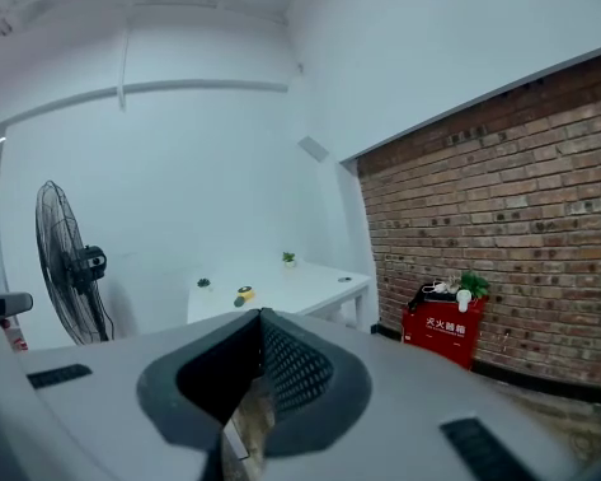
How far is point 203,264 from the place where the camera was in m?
1.02

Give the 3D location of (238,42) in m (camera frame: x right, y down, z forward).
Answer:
(-0.414, -1.513, 0.972)

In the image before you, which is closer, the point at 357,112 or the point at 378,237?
the point at 357,112

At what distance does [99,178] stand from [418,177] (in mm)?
1830

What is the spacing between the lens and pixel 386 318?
145.2 centimetres

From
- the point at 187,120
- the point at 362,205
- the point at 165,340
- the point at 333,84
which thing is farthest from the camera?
the point at 362,205

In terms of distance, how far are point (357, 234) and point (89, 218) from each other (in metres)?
1.72

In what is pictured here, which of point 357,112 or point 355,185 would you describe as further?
point 355,185

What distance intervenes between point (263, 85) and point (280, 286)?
1380 millimetres

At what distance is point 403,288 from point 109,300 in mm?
1818

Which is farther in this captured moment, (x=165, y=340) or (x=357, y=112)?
(x=357, y=112)

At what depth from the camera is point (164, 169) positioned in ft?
2.88

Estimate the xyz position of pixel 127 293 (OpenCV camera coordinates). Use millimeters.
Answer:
(-933, 327, 800)

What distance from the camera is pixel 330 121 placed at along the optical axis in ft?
3.98

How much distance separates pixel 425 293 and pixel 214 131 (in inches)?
61.74

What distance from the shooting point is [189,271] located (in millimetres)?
981

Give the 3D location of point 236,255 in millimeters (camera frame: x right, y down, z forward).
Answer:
(-379, 94, 1118)

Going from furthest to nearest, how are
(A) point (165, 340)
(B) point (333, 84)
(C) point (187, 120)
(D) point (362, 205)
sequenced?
(D) point (362, 205) → (B) point (333, 84) → (C) point (187, 120) → (A) point (165, 340)

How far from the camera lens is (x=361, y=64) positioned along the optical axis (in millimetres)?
864

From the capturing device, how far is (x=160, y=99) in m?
0.81

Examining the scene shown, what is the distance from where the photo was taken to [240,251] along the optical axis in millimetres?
1130

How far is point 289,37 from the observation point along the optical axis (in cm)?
118.7

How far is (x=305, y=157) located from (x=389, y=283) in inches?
43.32
